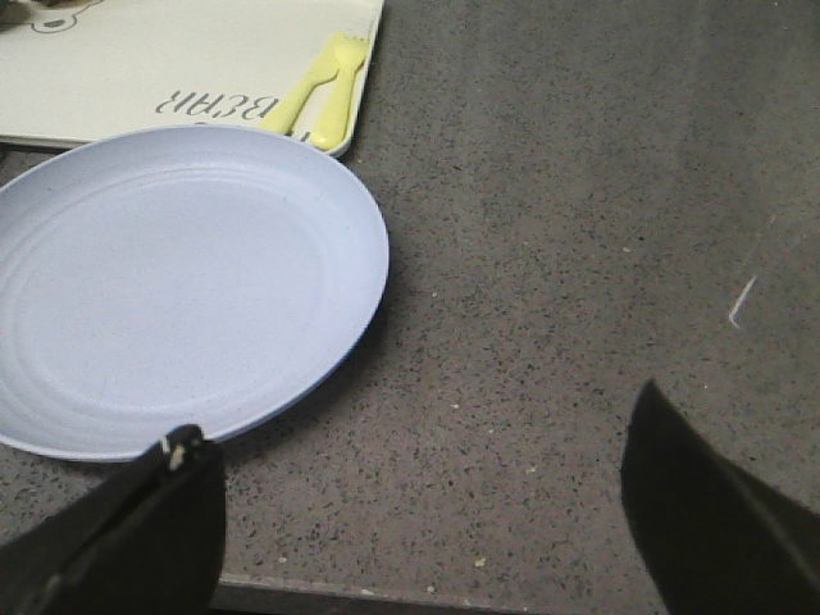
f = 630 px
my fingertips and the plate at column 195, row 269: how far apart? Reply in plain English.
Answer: Straight-line range from the fingertips to the plate at column 195, row 269: 27.5 cm.
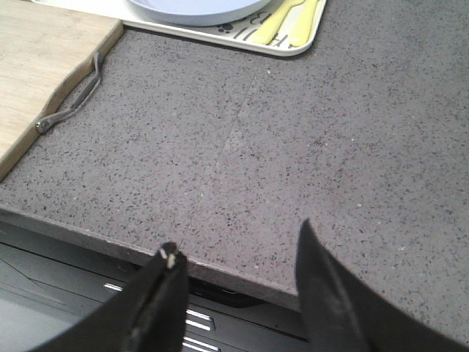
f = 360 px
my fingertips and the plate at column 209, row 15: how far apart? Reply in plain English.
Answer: Straight-line range from the fingertips to the plate at column 209, row 15: 35.9 cm.
